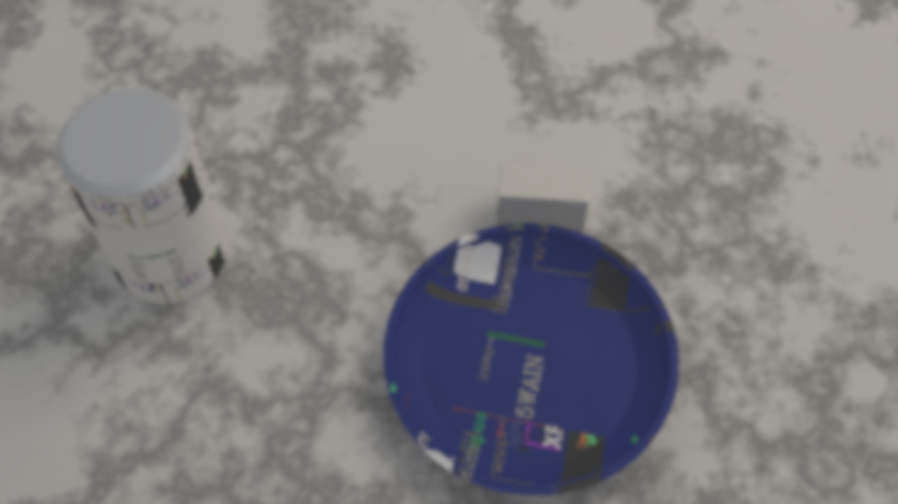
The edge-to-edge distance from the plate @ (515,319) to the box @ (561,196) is 0.5 centimetres.
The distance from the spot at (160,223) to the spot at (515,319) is 20.1 centimetres.
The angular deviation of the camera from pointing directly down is 29 deg.
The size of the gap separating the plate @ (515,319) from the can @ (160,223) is 10.4 centimetres.
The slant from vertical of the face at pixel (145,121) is 90 deg.
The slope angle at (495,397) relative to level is 0 deg.
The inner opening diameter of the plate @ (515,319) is 15.1 centimetres.
